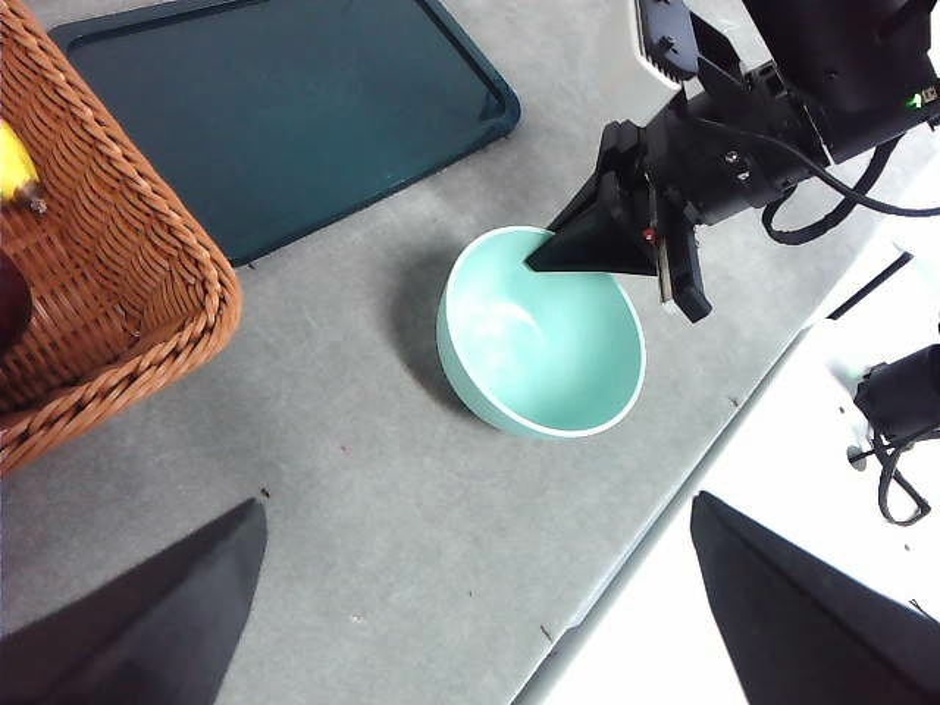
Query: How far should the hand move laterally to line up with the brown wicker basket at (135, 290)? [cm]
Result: 16 to the left
